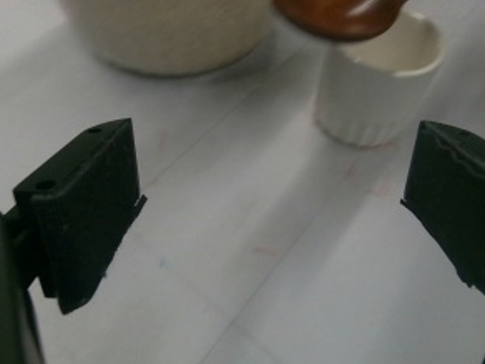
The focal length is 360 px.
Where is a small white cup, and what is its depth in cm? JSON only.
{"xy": [379, 70], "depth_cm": 18.5}
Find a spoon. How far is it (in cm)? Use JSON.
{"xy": [342, 10], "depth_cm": 16.2}
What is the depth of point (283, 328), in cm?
18.3
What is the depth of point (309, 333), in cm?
18.2
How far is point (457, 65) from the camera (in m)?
0.292
